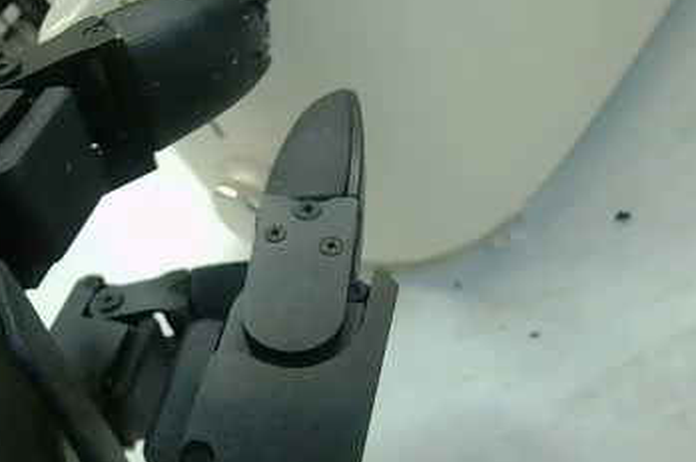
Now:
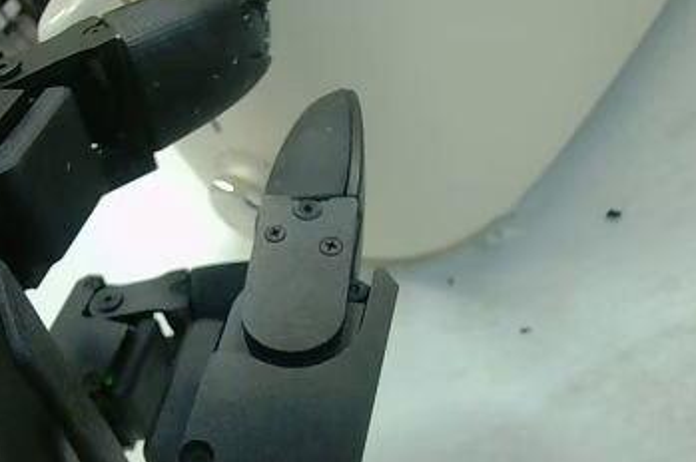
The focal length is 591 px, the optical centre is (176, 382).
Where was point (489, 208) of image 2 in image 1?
[496, 211]
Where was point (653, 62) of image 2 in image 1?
[660, 62]
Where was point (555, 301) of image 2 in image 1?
[565, 305]
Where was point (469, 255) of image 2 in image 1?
[476, 259]
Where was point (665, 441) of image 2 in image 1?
[680, 447]
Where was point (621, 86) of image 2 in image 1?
[628, 86]
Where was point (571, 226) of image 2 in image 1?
[580, 228]
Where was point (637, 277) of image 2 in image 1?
[648, 280]
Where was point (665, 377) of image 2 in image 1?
[678, 382]
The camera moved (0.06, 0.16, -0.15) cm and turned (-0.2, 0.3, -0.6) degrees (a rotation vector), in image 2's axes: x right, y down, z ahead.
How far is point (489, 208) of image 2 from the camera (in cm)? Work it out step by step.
In image 1: (496, 211)
Lens distortion: small
With the camera's turn undone = (496, 211) rotated by (0.2, -0.3, 0.6) degrees = (494, 213)
Parallax in x = 494 − 489 = 5 px, too small to triangulate
Depth ≈ 16.0 cm
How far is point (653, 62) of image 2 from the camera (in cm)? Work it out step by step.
In image 1: (660, 62)
Lens distortion: too large to triangulate
Depth ≈ 16.0 cm
